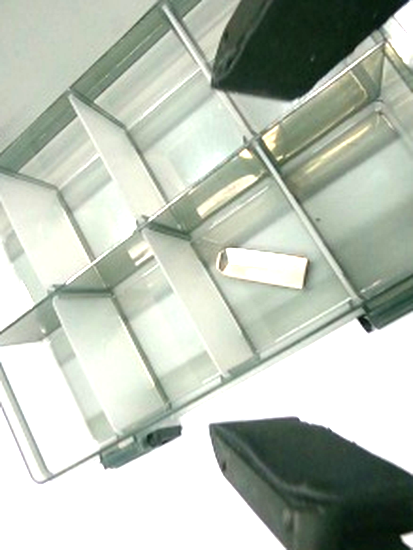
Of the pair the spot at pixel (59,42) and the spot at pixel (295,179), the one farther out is the spot at pixel (59,42).
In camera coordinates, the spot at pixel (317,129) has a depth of 16.1 cm.
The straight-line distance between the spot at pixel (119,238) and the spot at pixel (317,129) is 10.2 cm.
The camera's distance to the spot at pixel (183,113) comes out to 19.1 cm.
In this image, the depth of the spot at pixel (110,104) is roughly 20.1 cm.
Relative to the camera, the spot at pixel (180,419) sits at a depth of 18.7 cm.
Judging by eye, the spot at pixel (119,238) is 20.1 cm from the camera.
